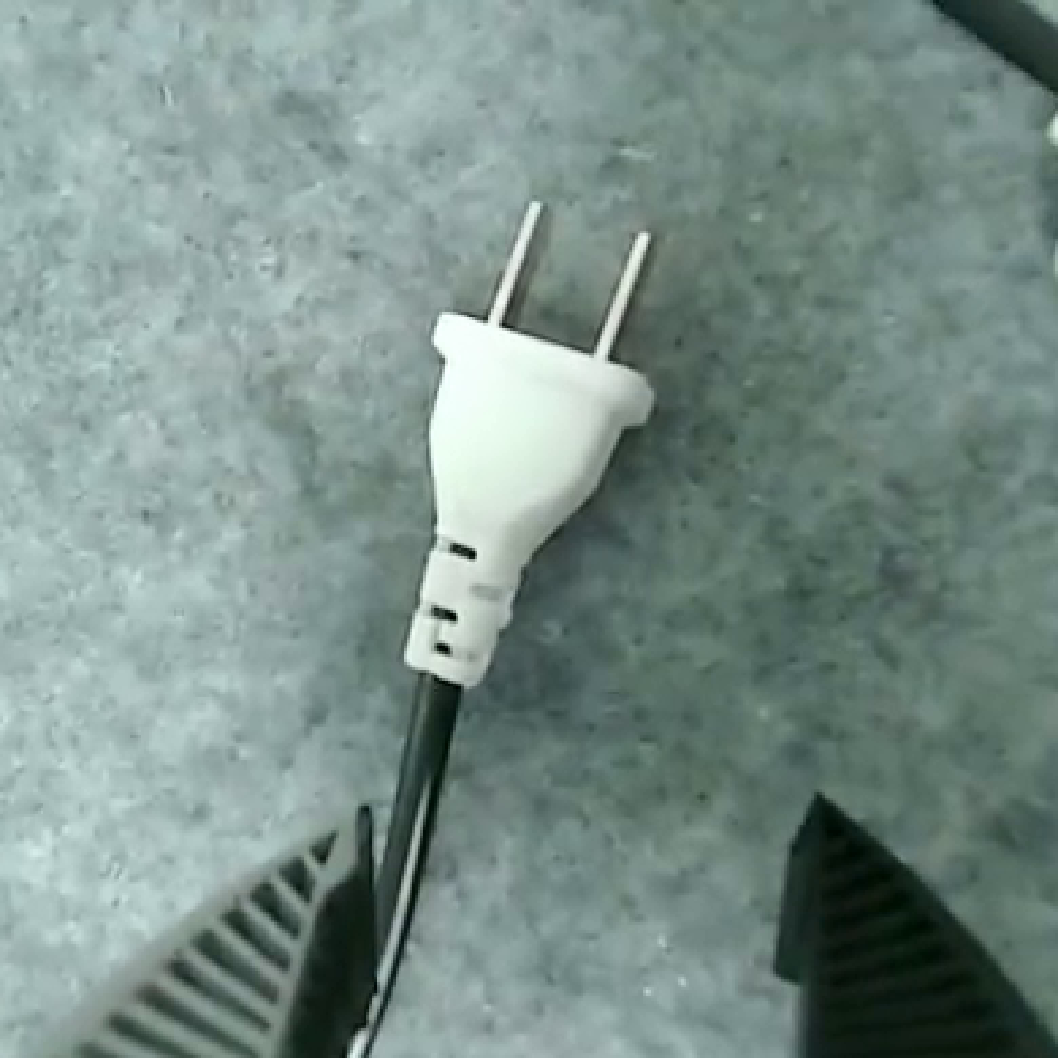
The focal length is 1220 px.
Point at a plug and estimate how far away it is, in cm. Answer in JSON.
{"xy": [530, 413], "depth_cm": 13.0}
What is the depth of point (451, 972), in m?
0.148
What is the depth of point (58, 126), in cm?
15.4
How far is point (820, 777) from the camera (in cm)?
13.8
